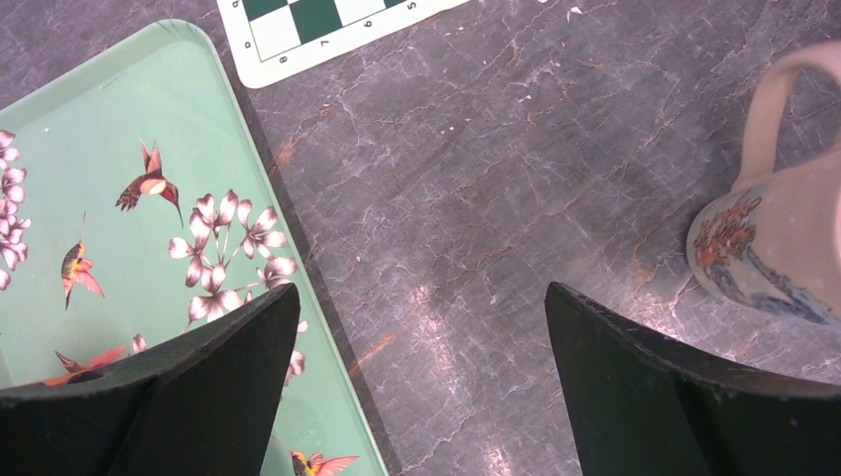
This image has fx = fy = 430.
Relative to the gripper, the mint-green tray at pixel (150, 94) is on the left.
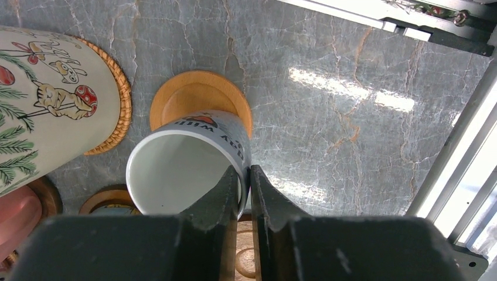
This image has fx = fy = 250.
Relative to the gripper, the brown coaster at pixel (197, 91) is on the left.
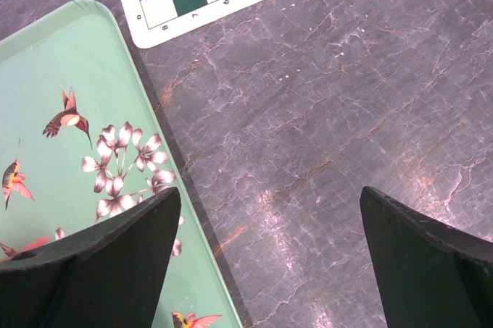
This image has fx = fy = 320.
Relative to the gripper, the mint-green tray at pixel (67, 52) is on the left.
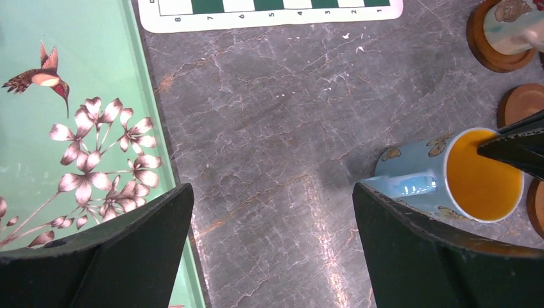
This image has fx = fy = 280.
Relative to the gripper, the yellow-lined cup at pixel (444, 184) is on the right.
